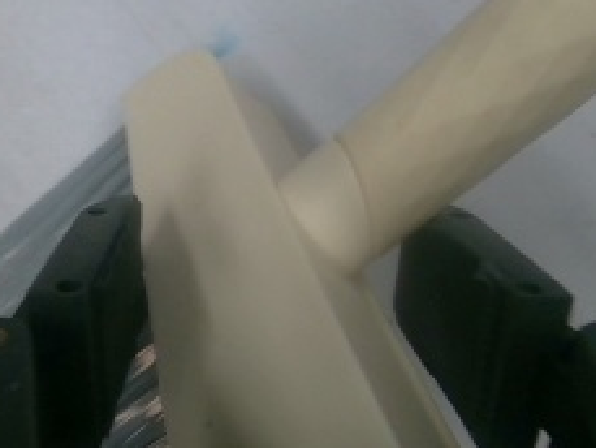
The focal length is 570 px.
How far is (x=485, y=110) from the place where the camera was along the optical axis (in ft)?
0.281

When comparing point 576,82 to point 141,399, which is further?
point 141,399

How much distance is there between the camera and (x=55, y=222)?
0.534ft

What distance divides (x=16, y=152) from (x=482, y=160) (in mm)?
140

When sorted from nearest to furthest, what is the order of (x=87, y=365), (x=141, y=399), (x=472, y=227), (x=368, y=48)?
(x=87, y=365) → (x=472, y=227) → (x=141, y=399) → (x=368, y=48)

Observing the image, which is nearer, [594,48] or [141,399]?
[594,48]

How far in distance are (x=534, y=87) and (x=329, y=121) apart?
8.9cm

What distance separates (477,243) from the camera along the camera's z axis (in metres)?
0.088

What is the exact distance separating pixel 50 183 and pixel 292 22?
89 mm

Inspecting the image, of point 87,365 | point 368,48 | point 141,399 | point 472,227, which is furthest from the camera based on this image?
point 368,48

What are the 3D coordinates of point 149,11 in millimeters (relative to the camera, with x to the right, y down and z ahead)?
(-47, -68, 175)

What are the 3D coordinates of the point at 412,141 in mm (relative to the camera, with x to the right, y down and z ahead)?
(17, -12, 88)

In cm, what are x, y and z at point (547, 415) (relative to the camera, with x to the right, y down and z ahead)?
(3.2, 2.5, 7.9)

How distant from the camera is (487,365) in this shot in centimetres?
8.1

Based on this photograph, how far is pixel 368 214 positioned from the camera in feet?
0.297

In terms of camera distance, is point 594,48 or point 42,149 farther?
point 42,149

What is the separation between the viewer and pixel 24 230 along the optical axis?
0.533 ft

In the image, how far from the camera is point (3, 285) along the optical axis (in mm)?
159

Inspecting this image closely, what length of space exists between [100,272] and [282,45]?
0.383 ft

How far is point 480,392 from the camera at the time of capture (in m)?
0.083

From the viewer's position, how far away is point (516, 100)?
3.35 inches
